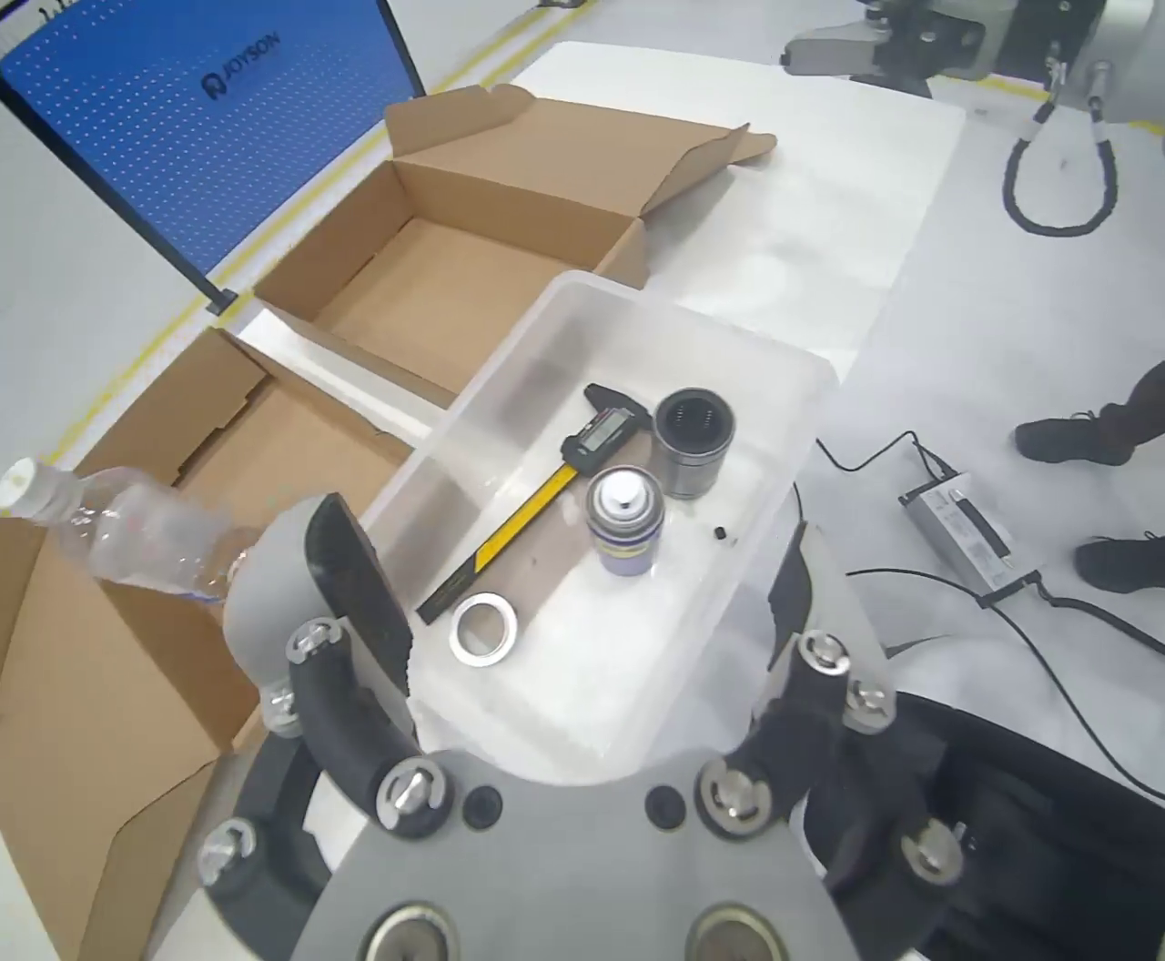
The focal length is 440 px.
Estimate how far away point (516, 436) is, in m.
0.349
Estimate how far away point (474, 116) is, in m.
0.523
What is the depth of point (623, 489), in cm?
21.7
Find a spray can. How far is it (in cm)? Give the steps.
Location: (624, 499)
Edges: (588, 520), (663, 520)
Apparent span = 663 − 588 = 75 px
True span ≈ 3.9 cm
Distance = focal length × true span / apparent span = 440 × 3.9 / 75 = 22.9 cm
